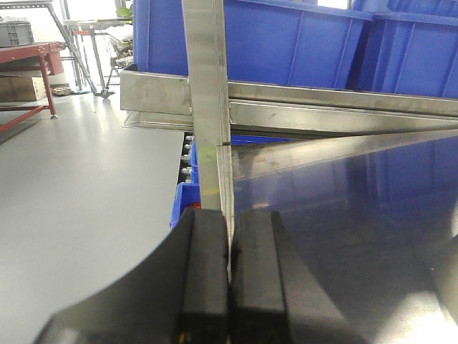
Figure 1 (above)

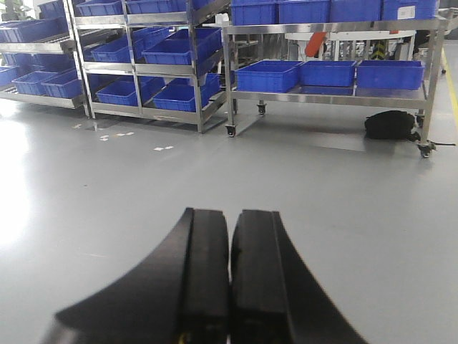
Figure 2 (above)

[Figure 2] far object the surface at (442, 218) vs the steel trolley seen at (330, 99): The steel trolley seen at (330, 99)
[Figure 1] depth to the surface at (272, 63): 70 cm
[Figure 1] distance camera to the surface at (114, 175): 205 cm
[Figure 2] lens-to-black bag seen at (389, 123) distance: 258 cm
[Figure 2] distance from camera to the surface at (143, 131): 305 cm
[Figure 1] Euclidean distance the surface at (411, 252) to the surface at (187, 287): 30 cm
